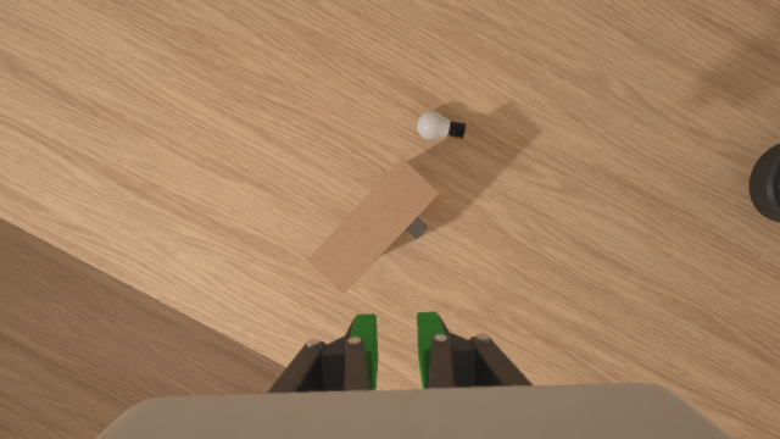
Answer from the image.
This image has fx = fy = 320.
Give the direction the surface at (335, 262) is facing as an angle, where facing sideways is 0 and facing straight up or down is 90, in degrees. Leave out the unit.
90
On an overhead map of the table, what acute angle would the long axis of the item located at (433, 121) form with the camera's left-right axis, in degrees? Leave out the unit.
9
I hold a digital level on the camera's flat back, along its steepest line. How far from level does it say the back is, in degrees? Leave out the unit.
6
